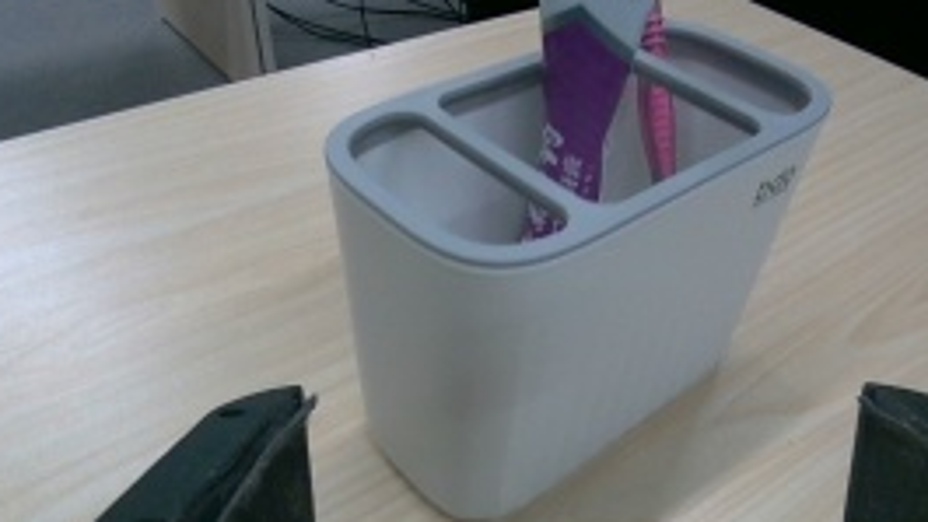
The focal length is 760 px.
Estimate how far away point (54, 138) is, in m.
0.39
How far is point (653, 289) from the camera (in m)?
0.21
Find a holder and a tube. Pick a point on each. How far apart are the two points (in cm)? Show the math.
Holder: at (569, 289), depth ≈ 17.9 cm
Tube: at (586, 75), depth ≈ 21.3 cm
Gap in the image plane ≈ 6.4 cm
Depth gap = 21.3 − 17.9 = 3.4 cm
Total distance = √(gap in the image plane² + depth gap²) = √(6.4² + 3.4²) = 7.2 cm
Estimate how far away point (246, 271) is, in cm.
32.7
